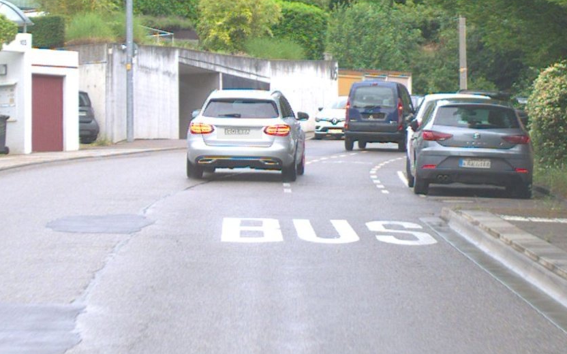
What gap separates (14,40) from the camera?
176 ft

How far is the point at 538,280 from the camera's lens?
1897cm

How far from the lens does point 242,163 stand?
3745 cm

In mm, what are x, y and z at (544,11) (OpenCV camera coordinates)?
(3846, -2432, 34495)

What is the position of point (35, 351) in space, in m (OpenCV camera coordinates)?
(-1.44, 1.01, 13.53)

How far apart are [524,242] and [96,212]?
21.7 feet

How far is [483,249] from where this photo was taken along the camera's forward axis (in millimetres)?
22477

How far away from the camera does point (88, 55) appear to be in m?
61.8

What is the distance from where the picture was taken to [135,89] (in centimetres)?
6579

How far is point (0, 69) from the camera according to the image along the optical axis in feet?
176

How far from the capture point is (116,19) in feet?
222

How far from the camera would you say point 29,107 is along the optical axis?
187 ft

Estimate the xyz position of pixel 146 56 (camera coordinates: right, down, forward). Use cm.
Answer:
(-390, -343, 6654)
